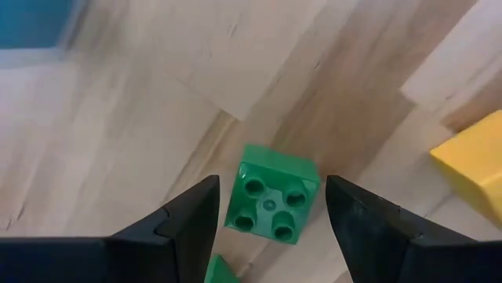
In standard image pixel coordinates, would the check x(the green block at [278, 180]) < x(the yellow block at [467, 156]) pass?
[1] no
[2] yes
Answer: [2] yes
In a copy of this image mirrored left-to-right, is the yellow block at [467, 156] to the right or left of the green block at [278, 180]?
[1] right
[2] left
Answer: [2] left
